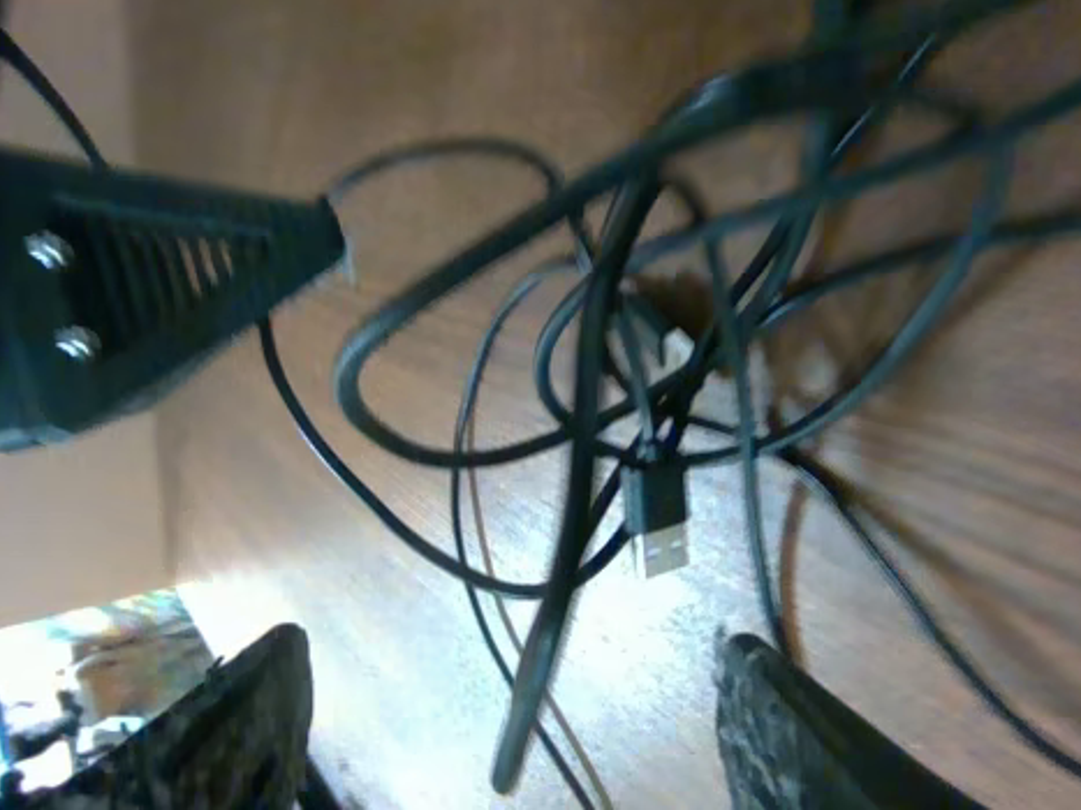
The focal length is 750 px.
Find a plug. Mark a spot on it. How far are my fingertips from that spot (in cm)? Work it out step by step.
Where the fingertips would meet: pixel (519, 666), depth ~ 9.5 cm
Plug: pixel (658, 482), depth ~ 17.4 cm
Ahead = object depth - fingertip depth = 17.4 - 9.5 = 7.9 cm
Right of the fingertips ~ 3.2 cm
Down from the fingertips ~ -1.4 cm
Straight-line distance = sqrt(ahead**2 + right**2 + down**2) = sqrt(7.9**2 + 3.2**2 + (-1.4)**2) = 8.6 cm
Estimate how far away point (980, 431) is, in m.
0.145
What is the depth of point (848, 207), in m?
0.161
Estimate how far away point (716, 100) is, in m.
0.179
